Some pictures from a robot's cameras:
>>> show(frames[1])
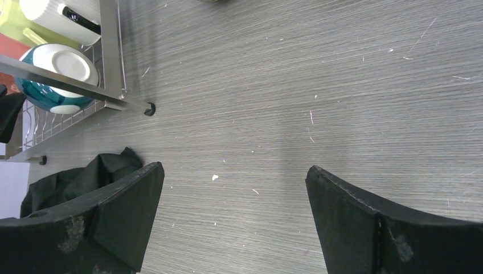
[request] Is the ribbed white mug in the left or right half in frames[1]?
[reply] left
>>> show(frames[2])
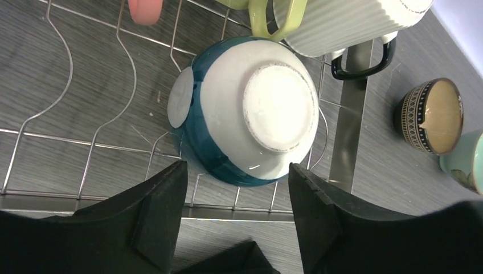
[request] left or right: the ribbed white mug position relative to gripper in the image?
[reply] right
